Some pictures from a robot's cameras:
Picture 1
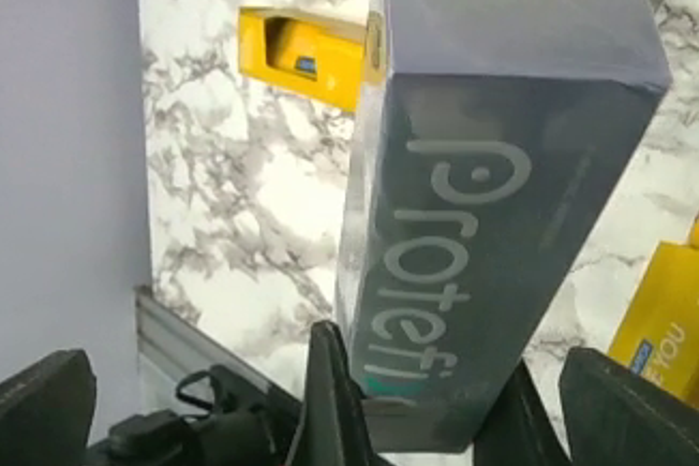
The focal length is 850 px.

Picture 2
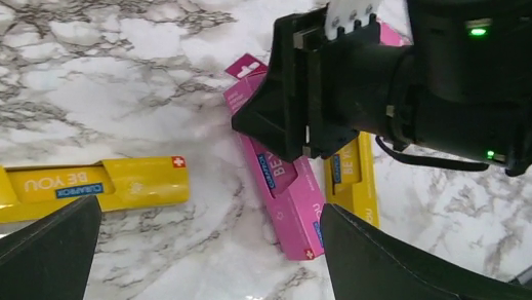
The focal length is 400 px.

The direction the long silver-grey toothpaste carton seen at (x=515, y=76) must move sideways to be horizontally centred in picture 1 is left.
